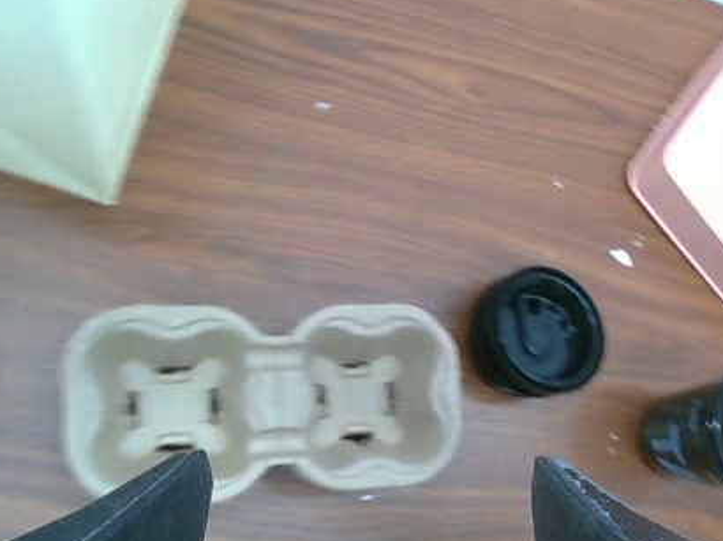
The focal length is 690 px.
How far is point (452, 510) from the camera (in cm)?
47.4
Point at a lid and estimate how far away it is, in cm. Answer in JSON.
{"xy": [538, 328], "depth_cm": 48.7}
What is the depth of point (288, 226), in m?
0.47
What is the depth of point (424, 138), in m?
0.51
